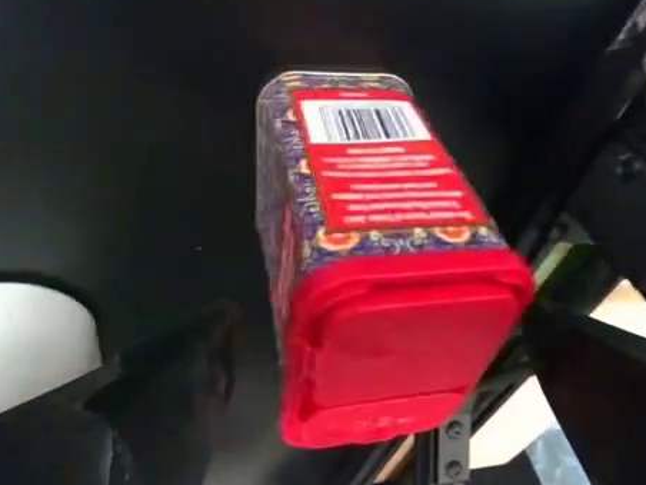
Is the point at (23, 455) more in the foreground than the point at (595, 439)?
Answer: Yes
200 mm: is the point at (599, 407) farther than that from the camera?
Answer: No
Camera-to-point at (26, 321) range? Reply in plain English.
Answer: The picture puts the point at (26, 321) at a depth of 159 mm.
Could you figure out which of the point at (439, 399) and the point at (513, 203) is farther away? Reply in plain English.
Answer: As for the point at (439, 399) and the point at (513, 203), the farther away is the point at (513, 203).
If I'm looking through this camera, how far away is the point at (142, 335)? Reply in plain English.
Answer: The camera is separated from the point at (142, 335) by 207 mm.
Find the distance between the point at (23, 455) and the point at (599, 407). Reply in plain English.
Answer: The distance of the point at (23, 455) from the point at (599, 407) is about 86 mm.
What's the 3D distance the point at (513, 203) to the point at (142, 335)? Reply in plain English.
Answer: Measured in 3D, the distance from the point at (513, 203) to the point at (142, 335) is 168 mm.
